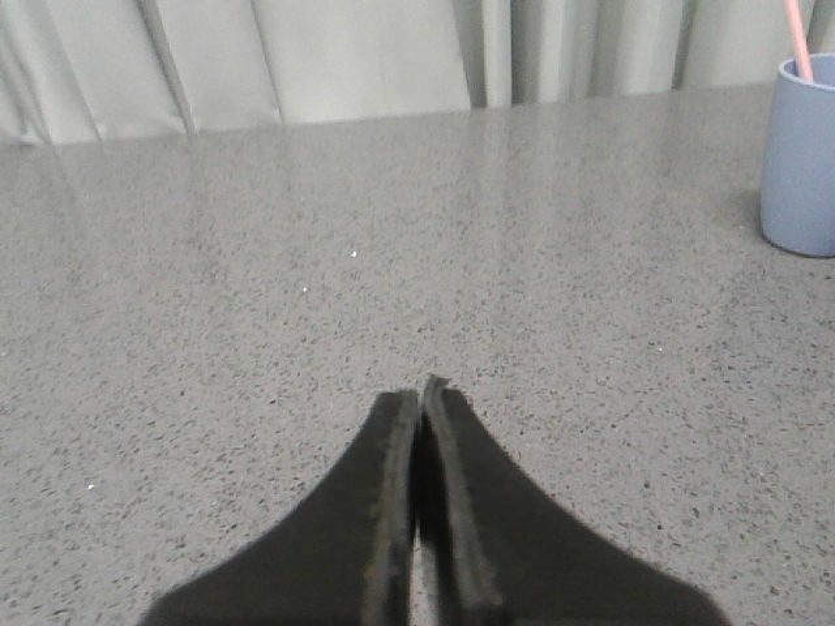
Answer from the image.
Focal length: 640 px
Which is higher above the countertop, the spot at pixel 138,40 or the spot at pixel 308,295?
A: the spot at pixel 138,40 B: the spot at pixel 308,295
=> A
